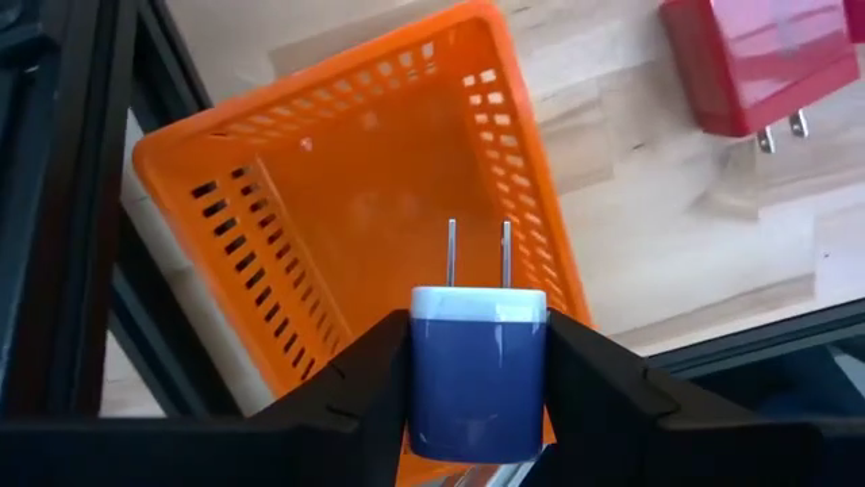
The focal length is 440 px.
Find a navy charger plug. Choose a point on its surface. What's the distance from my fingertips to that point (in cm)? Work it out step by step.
Where the fingertips would meet: pixel (477, 324), depth ≈ 11.0 cm
Navy charger plug: pixel (476, 368), depth ≈ 8.1 cm
Ahead = object depth - fingertip depth = 8.1 - 11.0 = -2.9 cm
Right of the fingertips ≈ -0.3 cm
Down from the fingertips ≈ 0.3 cm
Total distance = √(ahead² + right² + down²) = √((-2.9)² + (-0.3)² + 0.3²) = 2.9 cm
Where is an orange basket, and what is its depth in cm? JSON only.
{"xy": [299, 244], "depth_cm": 18.8}
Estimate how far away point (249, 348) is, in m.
0.142
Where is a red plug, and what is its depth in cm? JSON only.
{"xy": [757, 61], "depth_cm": 14.9}
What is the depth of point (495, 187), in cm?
17.8
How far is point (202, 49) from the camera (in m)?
0.166
